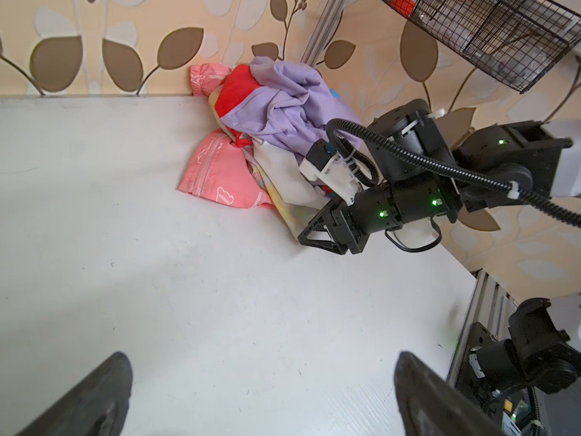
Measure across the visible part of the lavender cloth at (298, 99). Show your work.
Real size ≈ 15.4 cm
Endpoints: (279, 147), (311, 67)
Size in the image = √((311 − 279)² + (147 − 67)²) = 86 px
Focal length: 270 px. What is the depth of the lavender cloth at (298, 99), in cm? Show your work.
Distance = focal length × real size / size in the image = 270 × 15.4 / 86 = 48.3 cm
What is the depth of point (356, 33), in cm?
74.3
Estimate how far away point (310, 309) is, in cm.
38.7
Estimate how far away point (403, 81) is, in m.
0.694
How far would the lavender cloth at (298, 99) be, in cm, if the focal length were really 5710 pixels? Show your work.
Distance = focal length × real size / size in the image = 5710 × 15.4 / 86 = 1022.5 cm
